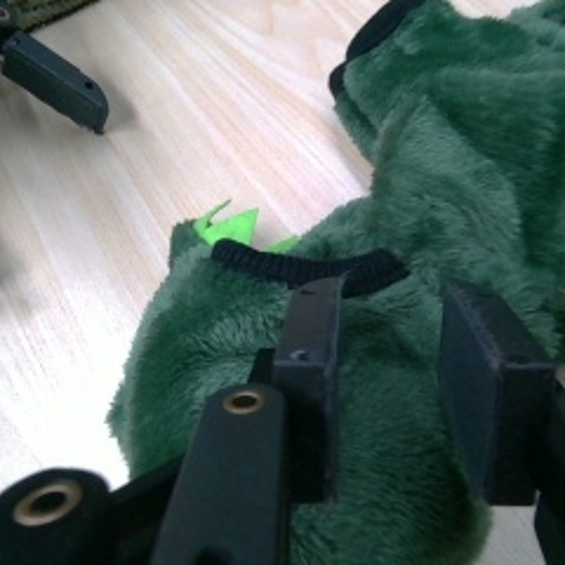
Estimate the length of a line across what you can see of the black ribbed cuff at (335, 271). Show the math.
Actual size ≈ 4.4 cm
Opposite edges: (221, 265), (402, 276)
Size in pixels = √((402 - 221)² + (276 - 265)²) = 181 px
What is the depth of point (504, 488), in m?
0.075
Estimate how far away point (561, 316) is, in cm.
13.4
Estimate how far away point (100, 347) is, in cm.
17.2
